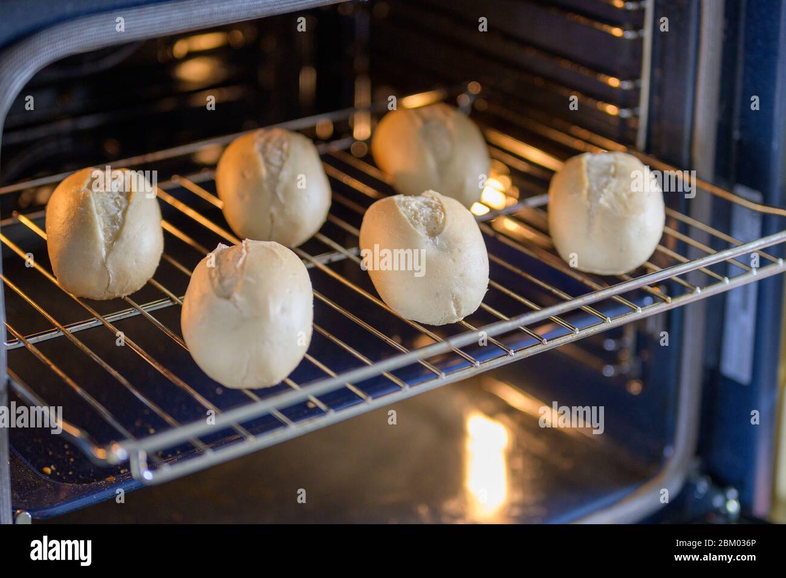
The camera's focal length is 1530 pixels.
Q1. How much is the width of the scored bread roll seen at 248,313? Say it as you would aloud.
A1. seventy-four millimetres

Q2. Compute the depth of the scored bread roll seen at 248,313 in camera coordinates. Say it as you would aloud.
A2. eight hundred sixty-seven millimetres

